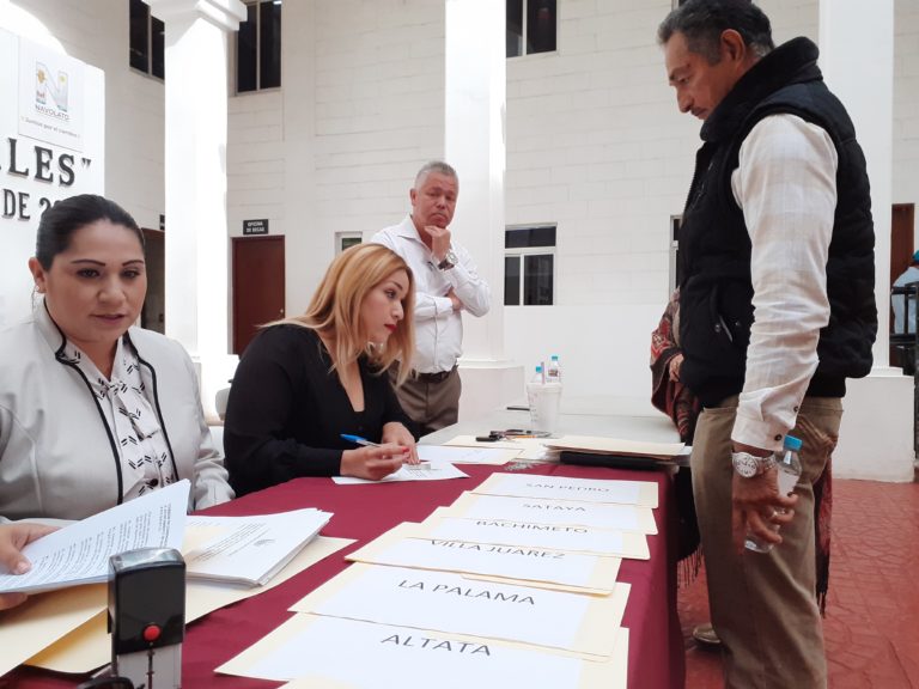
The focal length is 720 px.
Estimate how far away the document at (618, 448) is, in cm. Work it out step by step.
Opposite edges: (547, 441), (690, 452)
True size ≈ 35.0 cm
Size in the image = √((690 - 547)² + (452 - 441)²) = 143 px
Distance from the camera = focal length · true size / size in the image = 720 · 35.0 / 143 = 176.2 cm
